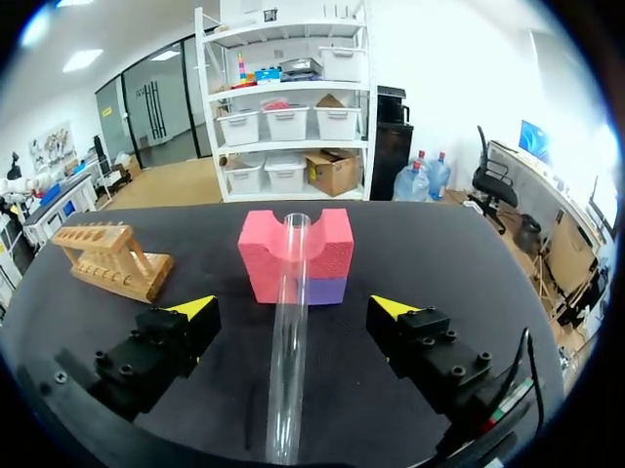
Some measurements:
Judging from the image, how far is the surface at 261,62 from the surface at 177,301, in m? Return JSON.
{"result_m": 1.900}

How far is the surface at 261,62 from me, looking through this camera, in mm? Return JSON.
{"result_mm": 1342}

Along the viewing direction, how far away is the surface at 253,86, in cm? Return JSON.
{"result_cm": 109.5}

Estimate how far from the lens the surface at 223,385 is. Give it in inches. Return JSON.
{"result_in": 4.7}

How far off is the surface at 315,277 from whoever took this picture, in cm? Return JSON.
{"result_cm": 15.8}

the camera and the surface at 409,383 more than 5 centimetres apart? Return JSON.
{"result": true}

